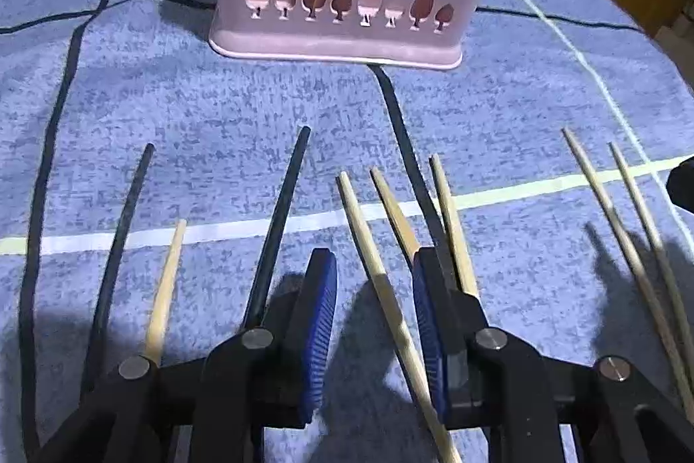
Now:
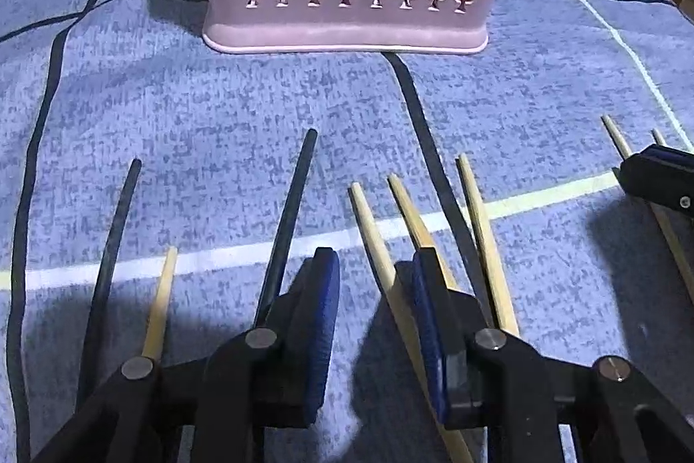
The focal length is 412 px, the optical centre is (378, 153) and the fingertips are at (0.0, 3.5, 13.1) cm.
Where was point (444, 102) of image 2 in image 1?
[420, 110]
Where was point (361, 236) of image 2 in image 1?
[347, 217]
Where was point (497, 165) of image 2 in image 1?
[465, 165]
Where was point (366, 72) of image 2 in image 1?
[354, 81]
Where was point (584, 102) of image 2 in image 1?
[546, 115]
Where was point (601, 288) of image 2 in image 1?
[556, 274]
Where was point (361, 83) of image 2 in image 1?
[349, 90]
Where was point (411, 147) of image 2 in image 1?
[391, 146]
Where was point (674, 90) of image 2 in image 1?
[634, 109]
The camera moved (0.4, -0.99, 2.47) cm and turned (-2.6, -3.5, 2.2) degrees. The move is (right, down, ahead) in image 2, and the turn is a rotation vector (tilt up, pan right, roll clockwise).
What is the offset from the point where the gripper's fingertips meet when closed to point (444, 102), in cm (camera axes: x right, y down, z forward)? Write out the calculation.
Match in image 1: (420, 110)
Lens distortion: small
Without the rotation = (420, 110) rotated by (2.6, 3.5, -2.2) degrees = (444, 88)
Disparity in y = 88 - 102 = -14 px
Pixels from centre = 88 - 153 = -65 px
Depth = (focal length · move down - pixels from centre · move ahead) / disparity = (412 · (-0.99) - (-65) · 2.47) / (-14) = (-407.88 - (-160.55)) / (-14) = -247.33 / (-14) = 17.7 cm
Right of the camera = (x - centre x) · depth / focal length = (444 - 378) · 17.7 / 412 = 2.8 cm
Down from the camera = (y - centre y) · depth / focal length = (102 - 153) · 17.7 / 412 = -2.2 cm
From the fingertips = (right, down, depth) - fingertips = (2.8, -2.2, 17.7) - (0.0, 3.5, 13.1) = (2.8, -5.7, 4.6) cm
Between the fingers? no
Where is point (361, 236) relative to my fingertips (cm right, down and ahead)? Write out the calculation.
Match in image 1: (347, 217)
Lens distortion: small
Without the rotation = (347, 217) rotated by (2.6, 3.5, -2.2) degrees = (374, 198)
Disparity in y = 198 - 236 = -38 px
Pixels from centre = 198 - 153 = 45 px
Depth = (focal length · move down - pixels from centre · move ahead) / disparity = (412 · (-0.99) - 45 · 2.47) / (-38) = (-407.88 - 111.15) / (-38) = -519.03 / (-38) = 13.7 cm
Right of the camera = (x - centre x) · depth / focal length = (361 - 378) · 13.7 / 412 = -0.6 cm
Down from the camera = (y - centre y) · depth / focal length = (236 - 153) · 13.7 / 412 = 2.8 cm
From the fingertips = (right, down, depth) - fingertips = (-0.6, 2.8, 13.7) - (0.0, 3.5, 13.1) = (-0.6, -0.7, 0.6) cm
Between the fingers? maybe
